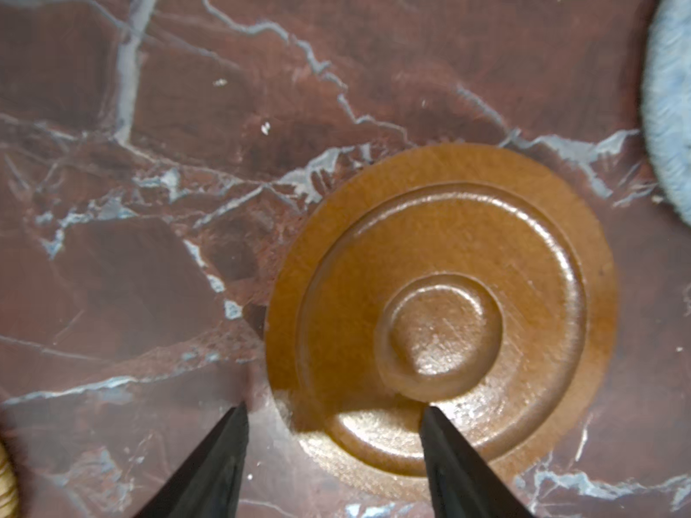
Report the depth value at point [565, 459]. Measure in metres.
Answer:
0.12 m
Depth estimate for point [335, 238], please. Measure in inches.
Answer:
3 in
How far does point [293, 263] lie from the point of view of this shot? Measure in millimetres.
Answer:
82 mm
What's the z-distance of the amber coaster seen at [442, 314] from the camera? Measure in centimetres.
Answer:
9 cm
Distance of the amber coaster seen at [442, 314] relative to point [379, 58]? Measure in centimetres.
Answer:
7 cm
